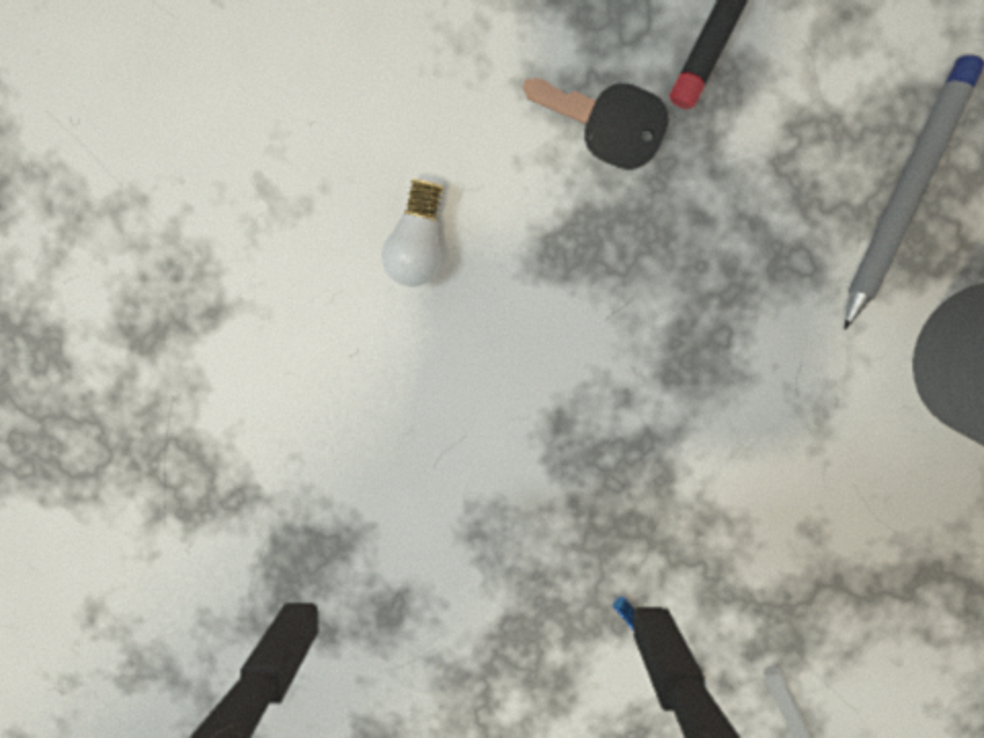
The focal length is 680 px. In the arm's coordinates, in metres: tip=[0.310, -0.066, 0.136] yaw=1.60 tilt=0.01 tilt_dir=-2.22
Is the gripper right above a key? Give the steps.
Key: pixel (609, 119)
Spot straight below the gripper: (486, 494)
Offset right in the picture ~ 0.042 m
Offset up in the picture ~ 0.132 m
Picture right, in the arm's axes = (cos(yaw), sin(yaw)) = (cos(1.60), sin(1.60)) = (-0.029, 1.000)
Picture up, in the arm's axes = (-sin(yaw), cos(yaw)) = (-1.000, -0.029)
Move = offset right * picture right + offset up * picture up = 0.042 * (-0.029, 1.000) + 0.132 * (-1.000, -0.029) = (-0.133, 0.038) m
Target = tip + move = (0.310, -0.066) + (-0.133, 0.038) = (0.177, -0.028) m
Distance to move = sqrt((-0.133)**2 + 0.038**2) = 0.138 m
Lined up (within 0.02 m)? 0.138 >= 0.02, so no
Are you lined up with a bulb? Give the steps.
Bulb: pixel (415, 238)
Spot straight below the gripper: (486, 494)
Offset right in the picture ~ -0.023 m
Offset up in the picture ~ 0.091 m
Picture right, in the arm's axes = (cos(yaw), sin(yaw)) = (cos(1.60), sin(1.60)) = (-0.029, 1.000)
Picture up, in the arm's axes = (-sin(yaw), cos(yaw)) = (-1.000, -0.029)
Move = offset right * picture right + offset up * picture up = -0.023 * (-0.029, 1.000) + 0.091 * (-1.000, -0.029) = (-0.090, -0.026) m
Target = tip + move = (0.310, -0.066) + (-0.090, -0.026) = (0.220, -0.092) m
Distance to move = sqrt((-0.090)**2 + (-0.026)**2) = 0.094 m
Lined up (within 0.02 m)? 0.094 >= 0.02, so no
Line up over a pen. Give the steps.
Pen: pixel (913, 183)
Spot straight below the gripper: (486, 494)
Offset right in the picture ~ 0.140 m
Offset up in the picture ~ 0.109 m
Picture right, in the arm's axes = (cos(yaw), sin(yaw)) = (cos(1.60), sin(1.60)) = (-0.029, 1.000)
Picture up, in the arm's axes = (-sin(yaw), cos(yaw)) = (-1.000, -0.029)
Move = offset right * picture right + offset up * picture up = 0.140 * (-0.029, 1.000) + 0.109 * (-1.000, -0.029) = (-0.113, 0.137) m
Target = tip + move = (0.310, -0.066) + (-0.113, 0.137) = (0.197, 0.071) m
Distance to move = sqrt((-0.113)**2 + 0.137**2) = 0.178 m
Lined up to begin with (within 0.02 m)? 0.178 >= 0.02, so no
